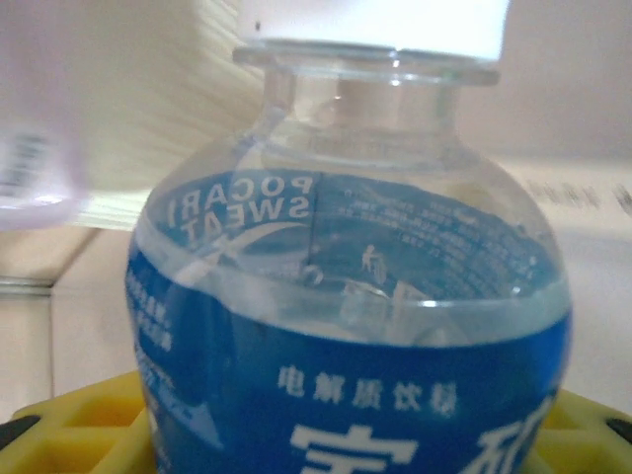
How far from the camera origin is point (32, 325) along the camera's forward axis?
78.5 cm

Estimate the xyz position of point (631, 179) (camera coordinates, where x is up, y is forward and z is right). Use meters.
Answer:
(0.027, 0.178, 0.147)

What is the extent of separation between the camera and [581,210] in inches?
7.42

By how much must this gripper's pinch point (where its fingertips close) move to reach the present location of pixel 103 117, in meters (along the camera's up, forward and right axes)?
(0.098, 0.112, -0.114)

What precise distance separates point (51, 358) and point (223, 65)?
747mm

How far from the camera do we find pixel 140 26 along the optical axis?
0.202 meters

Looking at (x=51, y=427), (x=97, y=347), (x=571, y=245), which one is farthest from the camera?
(x=97, y=347)

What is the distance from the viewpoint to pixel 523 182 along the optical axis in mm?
207

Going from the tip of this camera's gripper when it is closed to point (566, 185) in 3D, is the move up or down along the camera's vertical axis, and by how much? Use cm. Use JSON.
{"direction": "up", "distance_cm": 6.0}

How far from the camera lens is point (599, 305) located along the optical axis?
224mm

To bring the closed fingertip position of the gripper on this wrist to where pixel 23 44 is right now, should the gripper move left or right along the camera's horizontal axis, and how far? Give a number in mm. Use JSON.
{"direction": "left", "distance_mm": 125}

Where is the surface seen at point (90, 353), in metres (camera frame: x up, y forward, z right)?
(-0.191, 0.633, -0.368)

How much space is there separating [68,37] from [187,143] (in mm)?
88

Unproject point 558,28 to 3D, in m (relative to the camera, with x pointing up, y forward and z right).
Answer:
(0.142, 0.260, 0.166)

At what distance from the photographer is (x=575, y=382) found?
8.88 inches

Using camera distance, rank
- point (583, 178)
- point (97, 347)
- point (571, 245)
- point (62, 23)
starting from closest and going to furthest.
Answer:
point (62, 23) → point (583, 178) → point (571, 245) → point (97, 347)

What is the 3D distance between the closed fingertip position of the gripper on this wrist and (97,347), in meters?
0.650

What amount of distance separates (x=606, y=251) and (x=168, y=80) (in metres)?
0.275

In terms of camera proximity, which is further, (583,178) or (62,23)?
(583,178)

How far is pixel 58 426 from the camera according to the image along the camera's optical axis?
62 mm

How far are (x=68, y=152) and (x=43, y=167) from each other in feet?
0.051

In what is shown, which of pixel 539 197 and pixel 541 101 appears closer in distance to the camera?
pixel 539 197

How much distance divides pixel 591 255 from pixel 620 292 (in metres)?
0.025

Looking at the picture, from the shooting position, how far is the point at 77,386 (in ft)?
2.110

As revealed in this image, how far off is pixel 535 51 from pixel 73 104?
0.955ft

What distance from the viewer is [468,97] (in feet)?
0.962

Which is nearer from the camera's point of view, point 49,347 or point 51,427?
point 51,427
